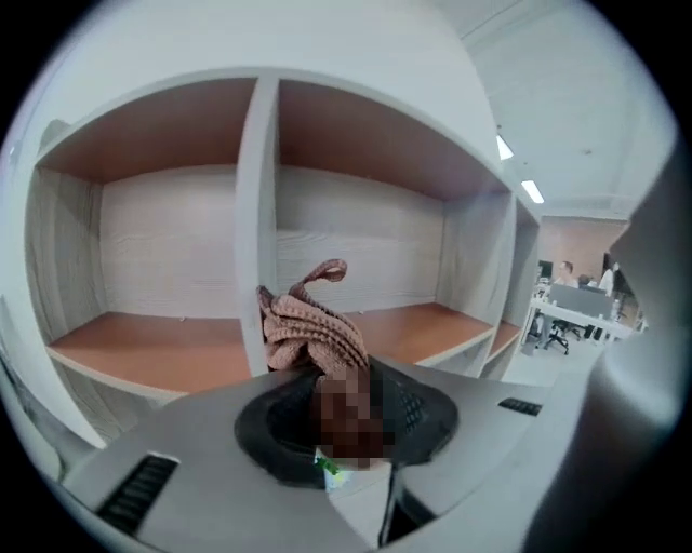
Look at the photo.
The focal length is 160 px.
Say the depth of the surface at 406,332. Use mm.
about 193 mm
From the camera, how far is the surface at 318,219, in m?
about 0.212 m
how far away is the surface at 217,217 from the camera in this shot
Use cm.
about 16.5 cm
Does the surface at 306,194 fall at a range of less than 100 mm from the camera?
no
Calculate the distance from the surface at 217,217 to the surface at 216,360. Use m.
about 0.162 m
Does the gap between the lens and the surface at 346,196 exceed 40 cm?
no
